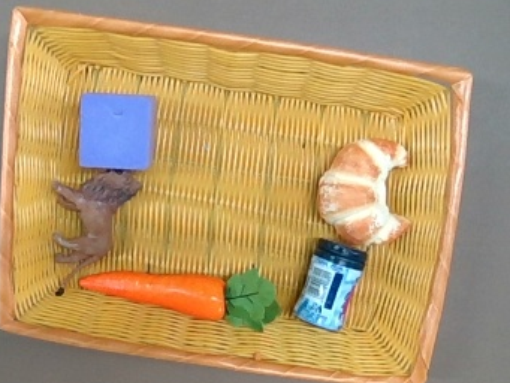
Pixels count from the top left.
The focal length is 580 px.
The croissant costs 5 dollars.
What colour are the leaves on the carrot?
Green
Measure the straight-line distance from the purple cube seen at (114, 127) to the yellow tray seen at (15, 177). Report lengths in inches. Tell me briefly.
3.8 inches
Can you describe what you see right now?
I see a woven basket on a grey surface holding a block, a lion figurine, a carrot, a croissant and a small jar with a dark lid.
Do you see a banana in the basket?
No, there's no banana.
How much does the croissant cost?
5 dollars
